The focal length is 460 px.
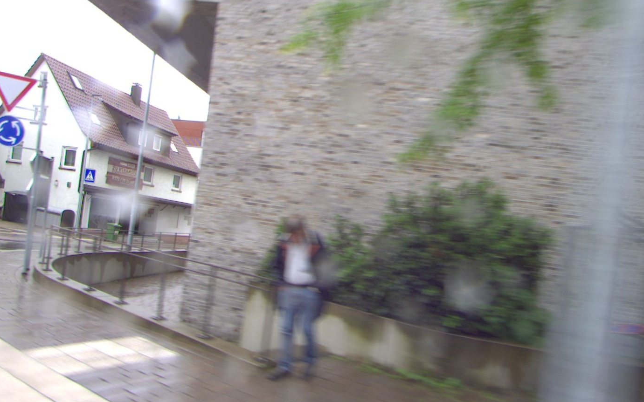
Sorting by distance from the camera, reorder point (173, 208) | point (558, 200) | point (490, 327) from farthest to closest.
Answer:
point (173, 208) > point (558, 200) > point (490, 327)

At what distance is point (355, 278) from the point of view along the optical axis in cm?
573

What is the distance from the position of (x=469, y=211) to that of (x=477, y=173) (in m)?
2.03

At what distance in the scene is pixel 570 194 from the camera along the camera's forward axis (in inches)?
297

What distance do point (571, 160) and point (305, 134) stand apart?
15.0ft

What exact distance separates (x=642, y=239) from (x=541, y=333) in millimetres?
4323

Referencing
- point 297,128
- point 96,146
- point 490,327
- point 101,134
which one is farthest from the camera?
point 101,134

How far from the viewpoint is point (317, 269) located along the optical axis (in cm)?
440

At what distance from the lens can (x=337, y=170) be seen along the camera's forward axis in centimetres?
831

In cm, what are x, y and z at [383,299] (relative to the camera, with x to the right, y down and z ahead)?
(74, 113, 540)

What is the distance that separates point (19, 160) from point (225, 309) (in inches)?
1135

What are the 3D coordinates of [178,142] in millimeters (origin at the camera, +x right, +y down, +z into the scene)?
(-12031, -4639, 39984)

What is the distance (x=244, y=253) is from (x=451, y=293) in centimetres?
448

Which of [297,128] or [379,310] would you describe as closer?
[379,310]

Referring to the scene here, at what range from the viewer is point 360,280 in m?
5.83

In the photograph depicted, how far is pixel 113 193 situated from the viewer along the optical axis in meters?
28.9

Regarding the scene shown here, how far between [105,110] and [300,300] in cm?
3241

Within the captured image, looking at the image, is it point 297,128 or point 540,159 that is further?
point 297,128

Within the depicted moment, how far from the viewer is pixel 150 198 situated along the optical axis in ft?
112

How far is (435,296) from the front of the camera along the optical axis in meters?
4.96

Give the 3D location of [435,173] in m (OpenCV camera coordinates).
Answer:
(1.97, -0.46, 7.93)

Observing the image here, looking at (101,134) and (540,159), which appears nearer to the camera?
(540,159)

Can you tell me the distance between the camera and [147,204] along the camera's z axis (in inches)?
1333
